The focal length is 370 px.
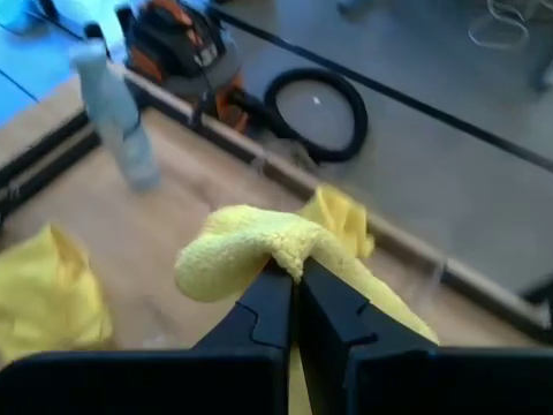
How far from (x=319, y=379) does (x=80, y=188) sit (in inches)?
24.32

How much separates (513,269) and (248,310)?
5.572ft

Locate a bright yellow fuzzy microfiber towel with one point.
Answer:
[254,247]

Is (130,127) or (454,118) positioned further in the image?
(454,118)

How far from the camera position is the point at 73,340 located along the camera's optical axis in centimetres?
44.2

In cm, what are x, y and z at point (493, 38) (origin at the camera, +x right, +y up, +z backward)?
(130.7, 101.9, -230.1)

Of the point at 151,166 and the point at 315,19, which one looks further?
the point at 315,19

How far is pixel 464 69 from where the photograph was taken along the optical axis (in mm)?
2135

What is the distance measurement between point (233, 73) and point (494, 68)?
1.58 meters

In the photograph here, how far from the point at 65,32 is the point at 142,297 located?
242.3cm

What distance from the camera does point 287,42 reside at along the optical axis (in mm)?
2247

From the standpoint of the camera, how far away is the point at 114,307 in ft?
1.61

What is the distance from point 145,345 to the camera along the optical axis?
0.47m

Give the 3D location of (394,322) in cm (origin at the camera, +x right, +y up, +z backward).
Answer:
(2.1, -2.1, -6.8)

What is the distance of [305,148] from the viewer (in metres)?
1.63

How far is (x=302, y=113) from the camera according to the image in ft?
6.13

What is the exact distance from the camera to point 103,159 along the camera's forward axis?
62.8cm

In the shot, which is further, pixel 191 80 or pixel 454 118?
pixel 454 118
